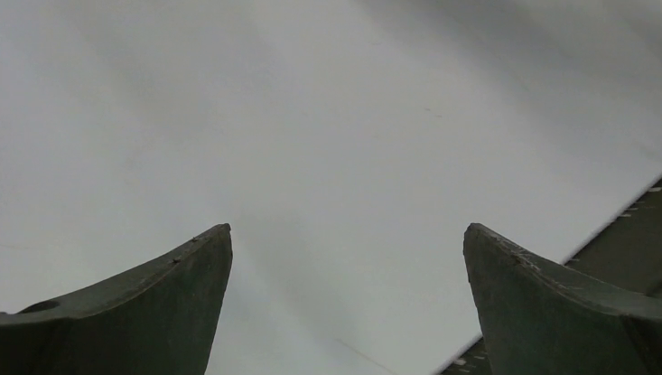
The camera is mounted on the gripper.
Question: Distance of the surface at (381, 330) from the lens (inches)?
Answer: I'd estimate 12.4 in.

Question: Say how far the surface at (381, 330) is from the surface at (570, 277). (in inches)
Answer: About 9.7 in apart.

Question: Distance from camera to the surface at (50, 14) minus distance to the surface at (633, 167): what is it (inches)?
Answer: Estimated 3.3 in.

Question: Camera-to-surface at (570, 277) range (inches)?
Answer: Its depth is about 3.6 in.

Question: What's the distance to the surface at (558, 183) from the camera position (inches)?
Answer: About 12.3 in.

Question: Could you estimate how much farther the surface at (353, 102) is from the camera than the surface at (620, 293) (inches)?
Answer: 10.2 in, approximately.

Question: Give the 3D distance separating the surface at (620, 293) and the surface at (50, 14). (in inches)
Answer: Best guess: 19.4 in.

